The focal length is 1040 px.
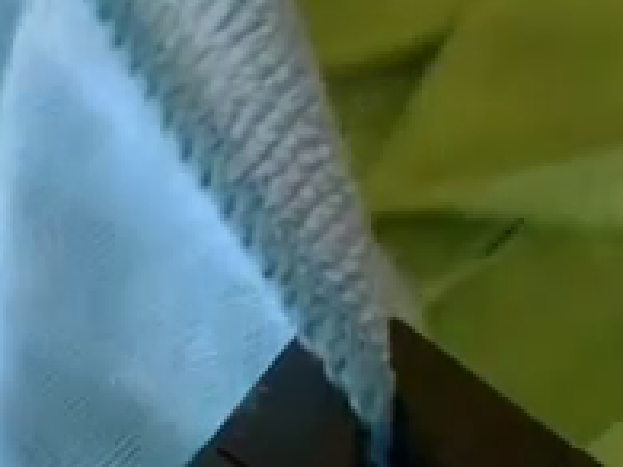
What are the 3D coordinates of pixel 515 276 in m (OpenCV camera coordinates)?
(0.048, 0.010, 0.248)

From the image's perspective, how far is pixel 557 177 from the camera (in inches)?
9.56

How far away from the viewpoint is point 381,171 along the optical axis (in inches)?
9.30

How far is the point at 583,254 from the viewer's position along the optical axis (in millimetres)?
250

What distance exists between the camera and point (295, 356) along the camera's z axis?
9.4 centimetres

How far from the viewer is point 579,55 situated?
9.93 inches

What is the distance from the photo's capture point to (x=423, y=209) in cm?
23.9

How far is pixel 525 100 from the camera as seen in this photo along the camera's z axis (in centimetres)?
24.9

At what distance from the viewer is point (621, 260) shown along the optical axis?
25.1 centimetres

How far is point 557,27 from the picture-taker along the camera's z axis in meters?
0.250
